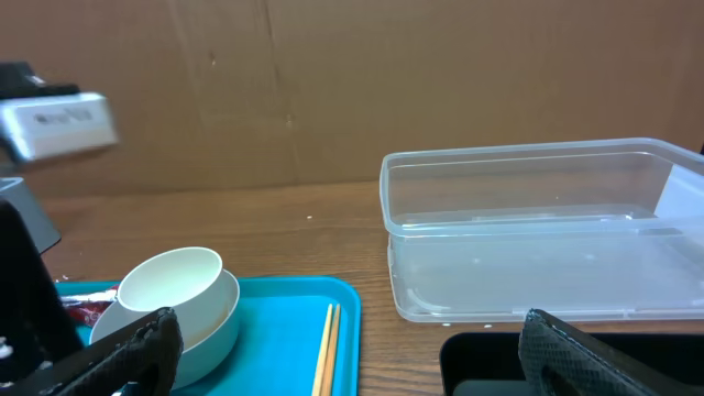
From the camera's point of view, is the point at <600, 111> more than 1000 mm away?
nope
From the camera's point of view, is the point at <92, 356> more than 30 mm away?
yep
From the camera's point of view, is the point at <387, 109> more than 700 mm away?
nope
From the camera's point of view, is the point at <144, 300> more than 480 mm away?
nope
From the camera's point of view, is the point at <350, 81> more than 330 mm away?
yep
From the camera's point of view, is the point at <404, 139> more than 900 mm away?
nope
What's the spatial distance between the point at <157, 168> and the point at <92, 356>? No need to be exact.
680 mm
